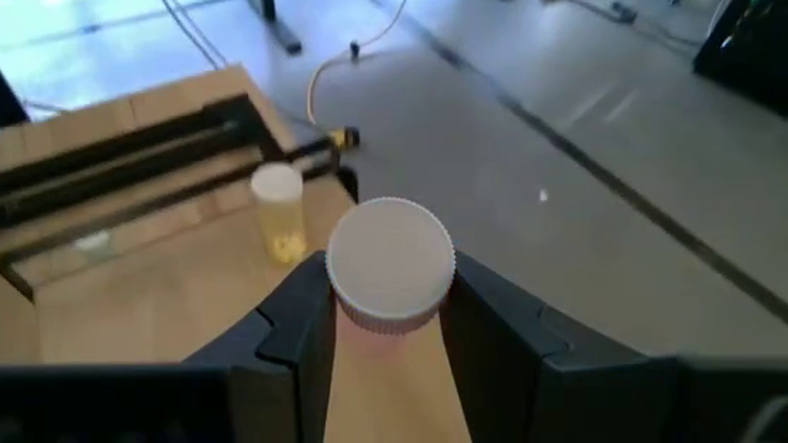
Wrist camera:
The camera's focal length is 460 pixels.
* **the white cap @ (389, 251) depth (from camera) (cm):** 9
